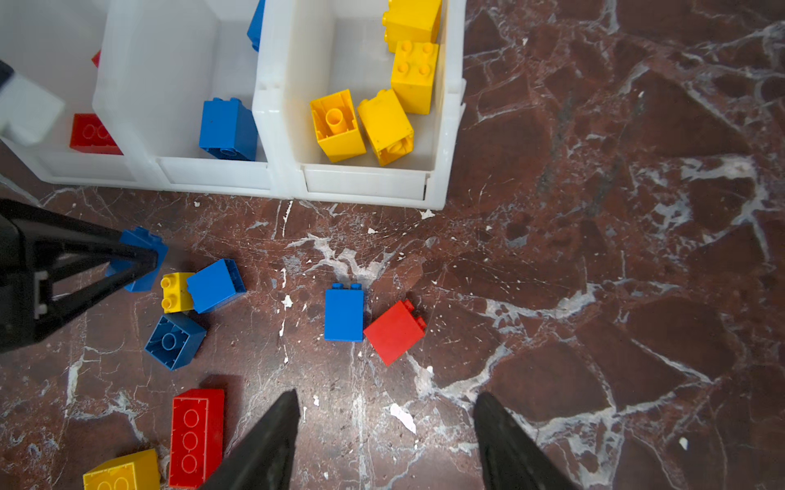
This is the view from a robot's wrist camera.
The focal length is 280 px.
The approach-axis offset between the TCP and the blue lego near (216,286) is five inches.
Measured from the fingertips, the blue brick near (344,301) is five inches away.
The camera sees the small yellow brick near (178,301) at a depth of nine inches.
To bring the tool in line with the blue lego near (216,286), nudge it left.
